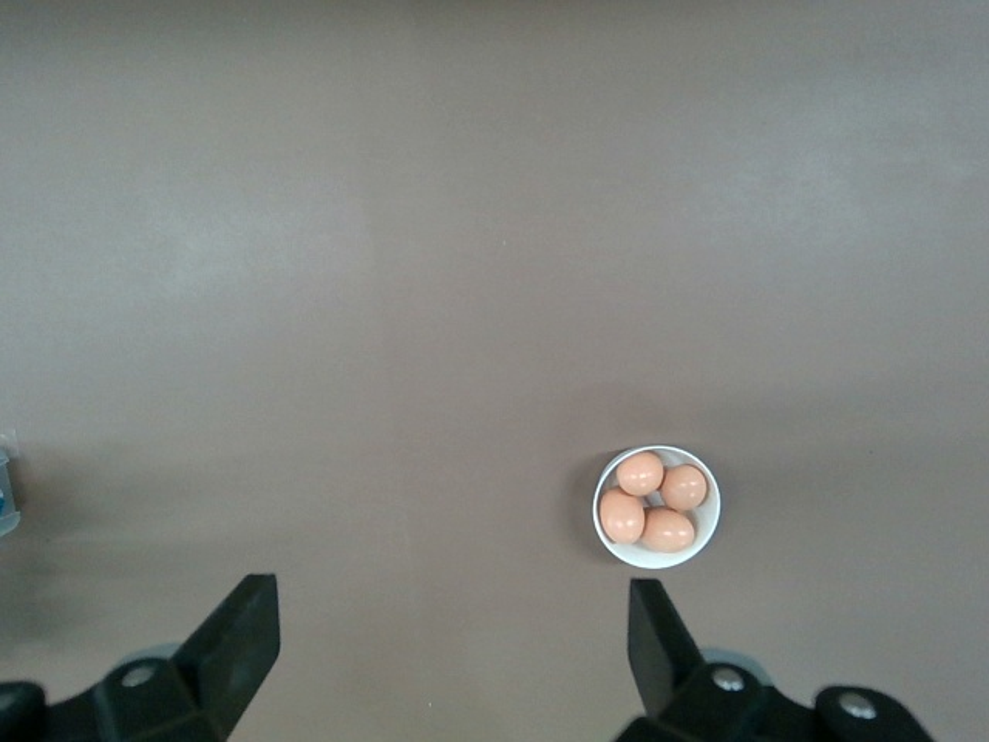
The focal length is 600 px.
**If this photo were printed on thin paper, held up to a light and viewed from the back, on which side would the bowl at [705, 517] be: left or right?
[1] right
[2] left**
[2] left

**Suppose another picture is butted against this photo's right edge. Is the bowl at [705, 517] nearer that shared border than the opposite edge?
[1] yes
[2] no**
[1] yes

